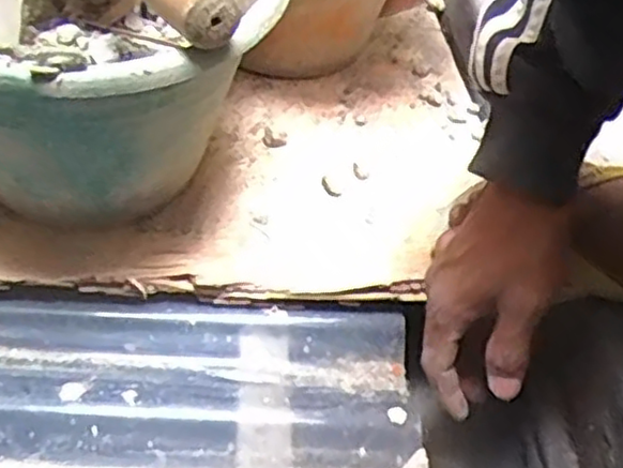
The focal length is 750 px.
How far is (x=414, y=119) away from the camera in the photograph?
2.149 feet

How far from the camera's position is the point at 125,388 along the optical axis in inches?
18.15

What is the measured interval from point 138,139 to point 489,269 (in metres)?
0.215

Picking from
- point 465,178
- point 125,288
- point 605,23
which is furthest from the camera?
point 465,178

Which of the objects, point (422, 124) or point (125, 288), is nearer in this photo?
point (125, 288)

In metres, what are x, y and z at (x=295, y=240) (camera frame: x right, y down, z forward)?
(-0.011, 0.004, 0.532)

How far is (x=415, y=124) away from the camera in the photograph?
0.651 metres

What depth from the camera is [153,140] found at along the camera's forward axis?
454 mm

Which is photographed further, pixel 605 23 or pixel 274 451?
pixel 274 451

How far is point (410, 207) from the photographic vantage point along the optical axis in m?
0.567

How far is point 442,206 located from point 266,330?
0.164m

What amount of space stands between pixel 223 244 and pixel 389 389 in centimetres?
14.7

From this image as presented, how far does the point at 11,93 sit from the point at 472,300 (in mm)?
266

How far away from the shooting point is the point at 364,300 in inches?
20.12

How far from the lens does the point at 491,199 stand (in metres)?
0.413

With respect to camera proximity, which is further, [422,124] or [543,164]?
[422,124]

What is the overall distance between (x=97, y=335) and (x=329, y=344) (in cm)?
15.4

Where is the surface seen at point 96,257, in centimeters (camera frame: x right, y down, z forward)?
(-14.7, 1.6, 50.5)

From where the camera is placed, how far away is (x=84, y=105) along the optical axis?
0.381 m

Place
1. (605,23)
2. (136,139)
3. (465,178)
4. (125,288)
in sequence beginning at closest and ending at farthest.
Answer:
1. (605,23)
2. (136,139)
3. (125,288)
4. (465,178)

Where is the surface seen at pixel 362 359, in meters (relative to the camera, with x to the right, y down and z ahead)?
(0.033, 0.083, 0.506)

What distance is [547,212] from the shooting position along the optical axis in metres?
0.398

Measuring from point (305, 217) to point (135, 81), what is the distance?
0.210 m
